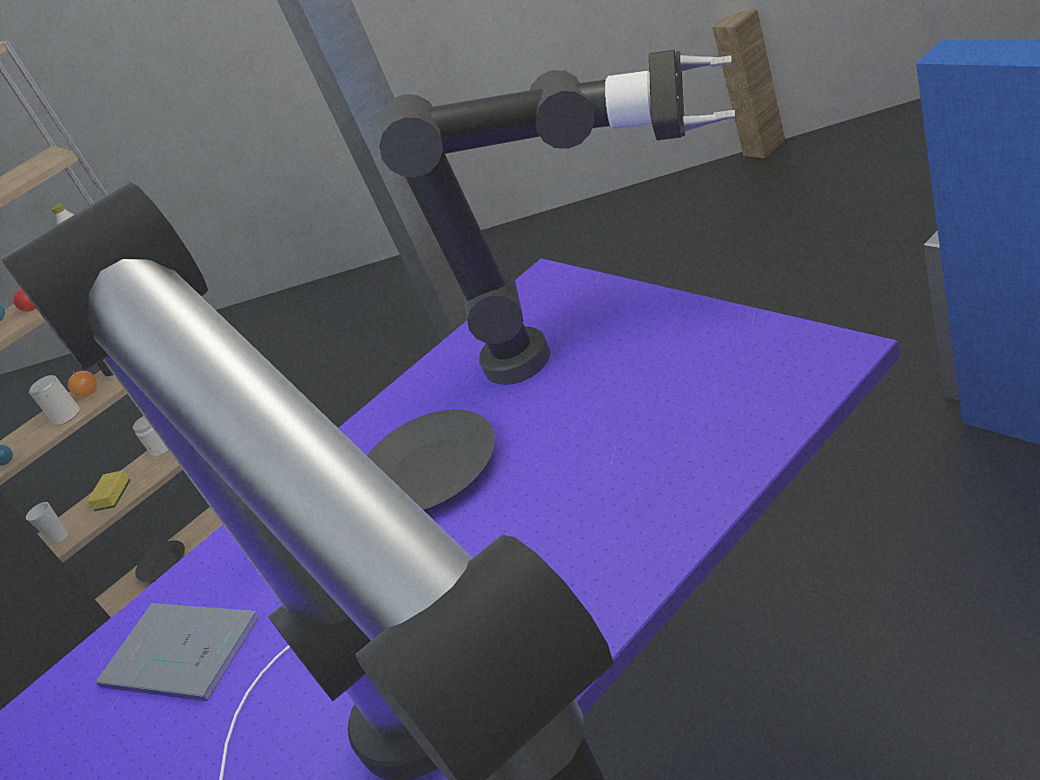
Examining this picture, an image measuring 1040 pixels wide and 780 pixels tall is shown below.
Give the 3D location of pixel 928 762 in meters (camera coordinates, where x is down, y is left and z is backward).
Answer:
(0.646, -0.709, -1.813)

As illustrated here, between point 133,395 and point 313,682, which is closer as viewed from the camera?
point 133,395

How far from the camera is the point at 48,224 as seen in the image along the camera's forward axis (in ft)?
13.26

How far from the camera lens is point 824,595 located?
215.5 centimetres

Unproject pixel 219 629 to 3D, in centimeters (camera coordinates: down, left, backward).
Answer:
(31.7, 39.8, -138.4)

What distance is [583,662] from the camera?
608 mm

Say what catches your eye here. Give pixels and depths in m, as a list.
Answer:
- plate (436, 454): 1.531 m

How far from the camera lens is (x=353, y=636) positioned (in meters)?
1.01

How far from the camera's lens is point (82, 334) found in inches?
31.32

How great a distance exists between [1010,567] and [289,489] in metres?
1.80

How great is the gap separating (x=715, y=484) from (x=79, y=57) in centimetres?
320.0

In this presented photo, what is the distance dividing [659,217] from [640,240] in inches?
5.39

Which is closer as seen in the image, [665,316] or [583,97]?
[583,97]

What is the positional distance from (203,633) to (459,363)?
1.912 feet

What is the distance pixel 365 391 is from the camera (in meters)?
3.38

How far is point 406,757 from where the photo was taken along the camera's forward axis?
3.577ft

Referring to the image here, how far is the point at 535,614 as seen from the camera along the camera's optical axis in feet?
1.96

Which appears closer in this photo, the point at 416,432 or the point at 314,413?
the point at 314,413
